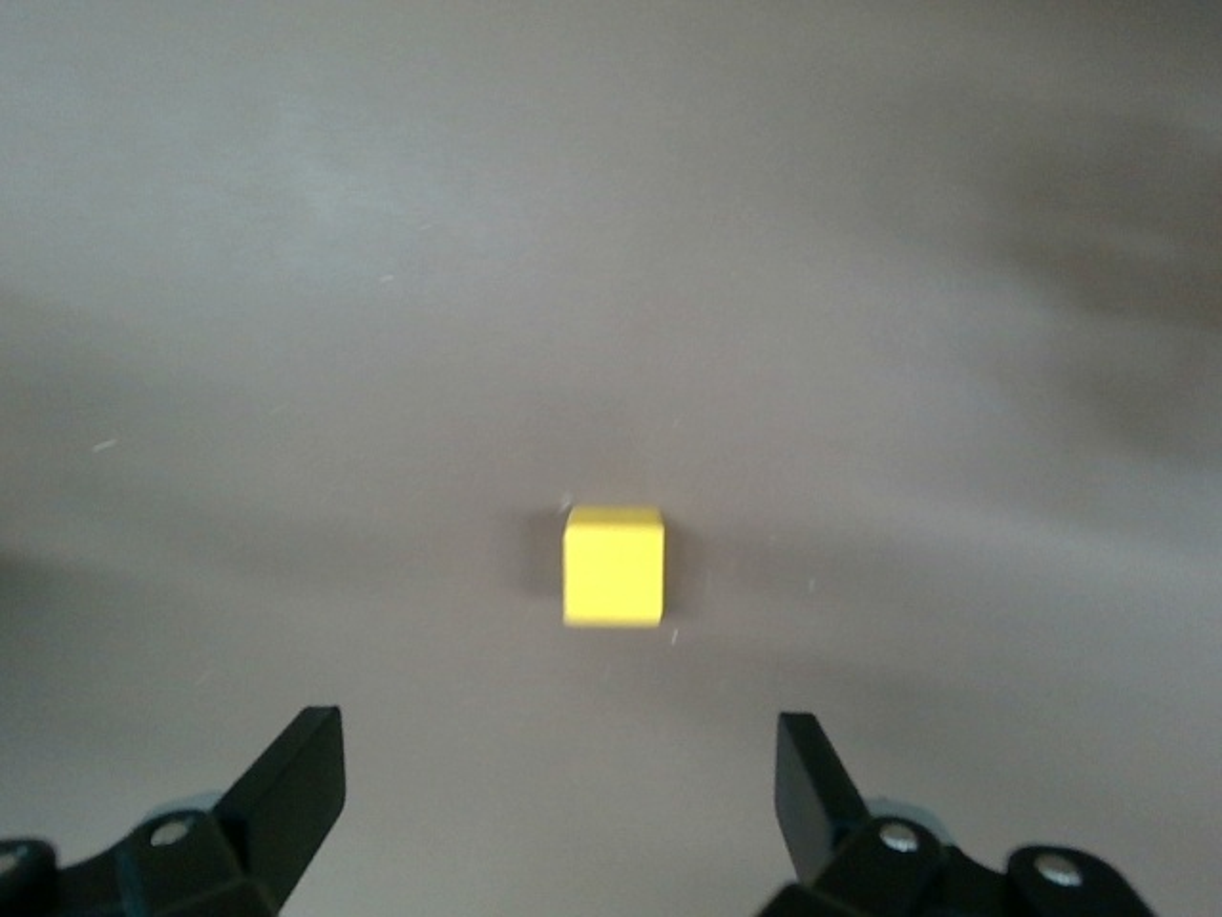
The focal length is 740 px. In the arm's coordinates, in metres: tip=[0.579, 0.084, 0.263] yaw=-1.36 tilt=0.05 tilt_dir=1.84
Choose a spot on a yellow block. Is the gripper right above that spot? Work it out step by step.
Yellow block: at (613, 566)
Where the gripper would land: (609, 531)
Gap right in the picture ≈ 0.002 m
Gap up in the picture ≈ -0.018 m
Picture right, in the arm's axes = (cos(yaw), sin(yaw)) = (cos(-1.36), sin(-1.36)) = (0.209, -0.978)
Picture up, in the arm's axes = (-sin(yaw), cos(yaw)) = (0.978, 0.209)
Move = gap right · picture right + gap up · picture up = 0.002 · (0.209, -0.978) + (-0.018) · (0.978, 0.209) = (-0.017, -0.006) m
Goal = tip + move = (0.579, 0.084) + (-0.017, -0.006) = (0.562, 0.078) m
Length of the move = √((-0.017)² + (-0.006)²) = 0.018 m
Lined up (within 0.02 m)? 0.018 < 0.02, so yes
